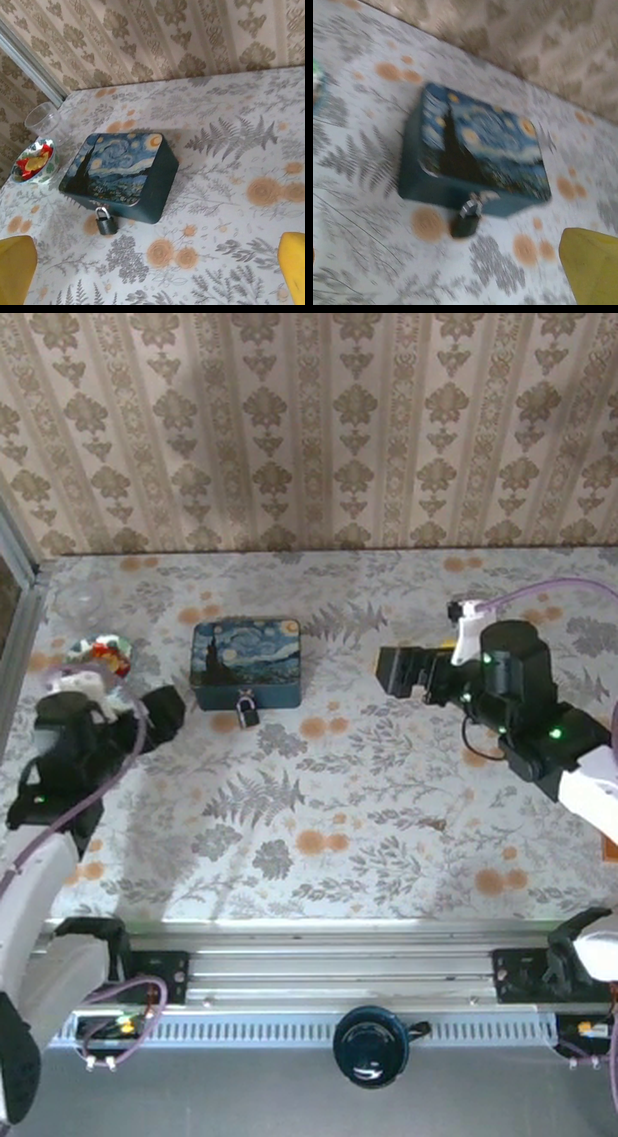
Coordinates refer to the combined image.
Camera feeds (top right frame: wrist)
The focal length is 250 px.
How far is the padlock at pixel (466, 220) laterally from where the fingertips are?
Right by 3.9 centimeters
Is the tin at pixel (479, 153) leftwards compared to the claw? Write 1 for yes and 0 for no.
0
